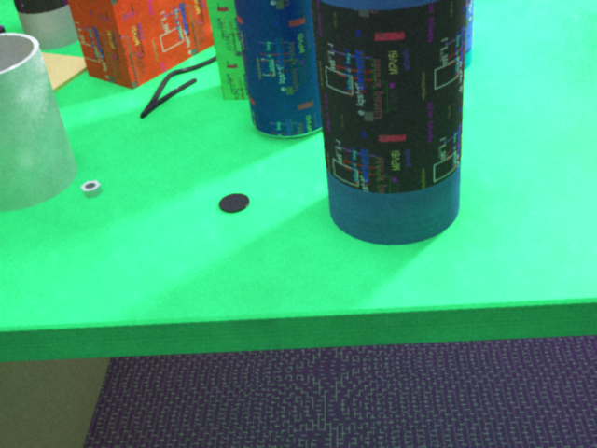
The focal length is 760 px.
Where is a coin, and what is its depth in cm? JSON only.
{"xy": [234, 203], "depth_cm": 53.8}
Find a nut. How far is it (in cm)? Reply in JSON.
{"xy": [91, 189], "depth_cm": 56.2}
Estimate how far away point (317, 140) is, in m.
0.601
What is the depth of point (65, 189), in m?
0.579
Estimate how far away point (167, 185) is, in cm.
56.9
